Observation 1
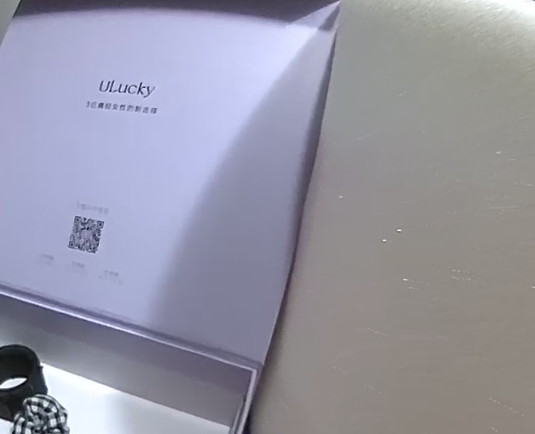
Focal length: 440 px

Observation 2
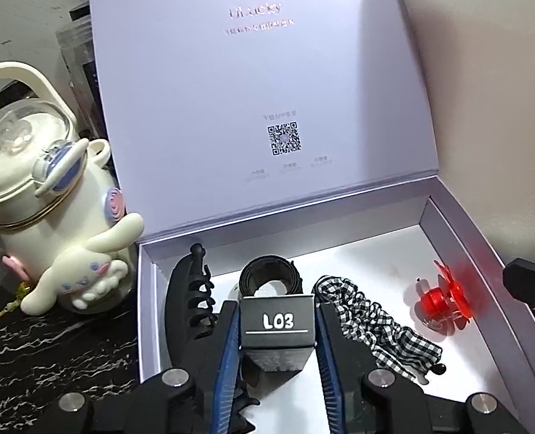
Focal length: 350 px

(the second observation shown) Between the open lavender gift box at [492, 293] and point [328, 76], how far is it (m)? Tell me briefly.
It comes to 0.181 m.
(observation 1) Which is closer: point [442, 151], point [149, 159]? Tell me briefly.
Point [442, 151] is the nearer one.
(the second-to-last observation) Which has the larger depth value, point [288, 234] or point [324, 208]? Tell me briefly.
I think point [288, 234].
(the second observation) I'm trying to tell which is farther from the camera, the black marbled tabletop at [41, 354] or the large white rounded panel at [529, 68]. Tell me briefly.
The farther one is the black marbled tabletop.
